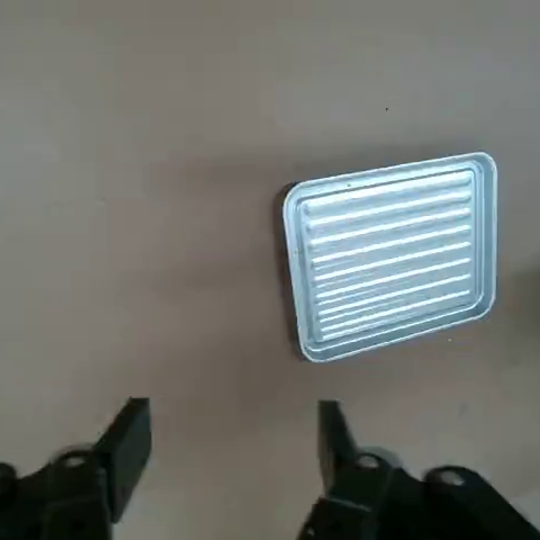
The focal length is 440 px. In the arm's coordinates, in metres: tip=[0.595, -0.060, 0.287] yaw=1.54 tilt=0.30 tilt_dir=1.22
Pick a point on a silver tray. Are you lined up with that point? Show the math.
Silver tray: pixel (394, 244)
Where the gripper would land: (173, 267)
Gap right in the picture ≈ 0.242 m
Gap up in the picture ≈ 0.011 m
Picture right, in the arm's axes = (cos(yaw), sin(yaw)) = (cos(1.54), sin(1.54)) = (0.031, 1.000)
Picture up, in the arm's axes = (-sin(yaw), cos(yaw)) = (-1.000, 0.031)
Move = gap right × picture right + gap up × picture up = 0.242 × (0.031, 1.000) + 0.011 × (-1.000, 0.031) = (-0.003, 0.242) m
Target = tip + move = (0.595, -0.060) + (-0.003, 0.242) = (0.592, 0.182) m
Distance to move = √((-0.003)² + 0.242²) = 0.242 m
Lined up (within 0.02 m)? 0.242 ≥ 0.02, so no
